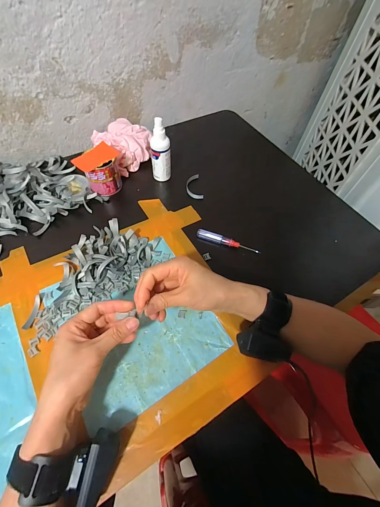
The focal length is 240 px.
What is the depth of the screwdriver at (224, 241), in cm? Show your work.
Opposite edges: (196, 233), (260, 252)
Real size across the view ≈ 12.6 cm
Size in pixels = √((260 − 196)² + (252 − 233)²) = 67 px
Distance from the camera = focal length × real size / size in pixels = 240 × 12.6 / 67 = 45.1 cm
